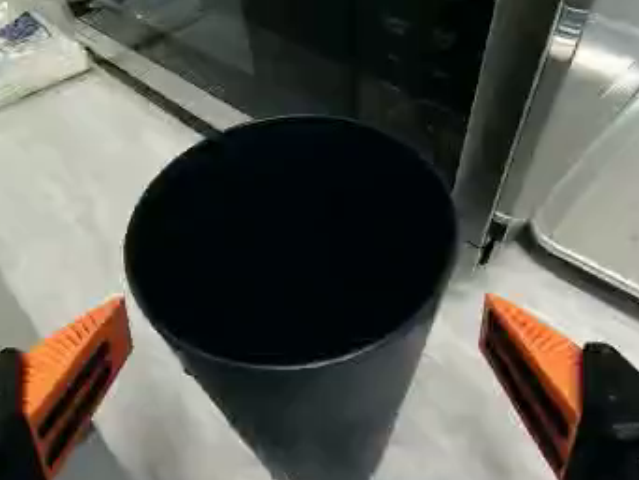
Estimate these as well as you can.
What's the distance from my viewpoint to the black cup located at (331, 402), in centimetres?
11.2 centimetres

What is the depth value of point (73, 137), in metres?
0.403 metres

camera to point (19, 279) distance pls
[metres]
0.306 metres

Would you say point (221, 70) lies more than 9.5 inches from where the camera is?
yep

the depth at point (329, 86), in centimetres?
24.0 centimetres

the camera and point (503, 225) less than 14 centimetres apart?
nope

